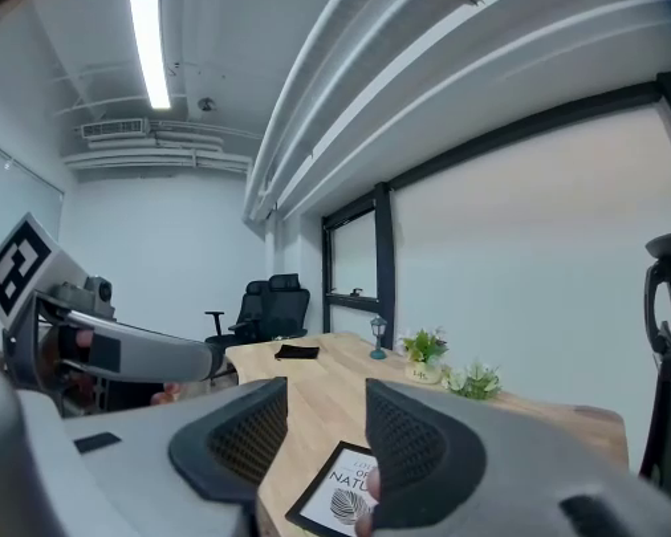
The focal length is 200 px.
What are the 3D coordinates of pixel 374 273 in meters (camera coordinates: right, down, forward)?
(0.310, 0.040, 1.569)

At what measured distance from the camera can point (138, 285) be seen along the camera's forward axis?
6.417 ft

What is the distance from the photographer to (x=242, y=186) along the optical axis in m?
2.765

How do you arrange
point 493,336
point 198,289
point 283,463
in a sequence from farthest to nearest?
point 198,289 → point 493,336 → point 283,463

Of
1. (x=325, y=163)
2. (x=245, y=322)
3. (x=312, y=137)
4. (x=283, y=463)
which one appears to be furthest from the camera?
(x=245, y=322)

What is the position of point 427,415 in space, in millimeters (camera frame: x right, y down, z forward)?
(37, 56, 63)

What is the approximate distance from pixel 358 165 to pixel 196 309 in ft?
8.641

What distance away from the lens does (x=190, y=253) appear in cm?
235.0

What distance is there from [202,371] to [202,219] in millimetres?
3065

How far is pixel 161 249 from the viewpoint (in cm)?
214.9

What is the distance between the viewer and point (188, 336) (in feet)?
7.377

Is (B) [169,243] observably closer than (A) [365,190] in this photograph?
No

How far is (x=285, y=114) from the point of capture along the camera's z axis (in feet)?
3.044

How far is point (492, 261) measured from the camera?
2.702 feet

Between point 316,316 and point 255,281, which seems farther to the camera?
point 255,281

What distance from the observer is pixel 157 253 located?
2.116 meters

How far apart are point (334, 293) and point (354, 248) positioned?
0.563 meters

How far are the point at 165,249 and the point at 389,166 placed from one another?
2.847m

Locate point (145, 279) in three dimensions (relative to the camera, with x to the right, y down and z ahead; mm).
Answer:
(-2537, 108, 2011)

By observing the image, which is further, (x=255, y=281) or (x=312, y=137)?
(x=255, y=281)

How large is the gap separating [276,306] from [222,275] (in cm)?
123.3

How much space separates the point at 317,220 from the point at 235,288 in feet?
5.008

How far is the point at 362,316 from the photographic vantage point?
5.457 ft
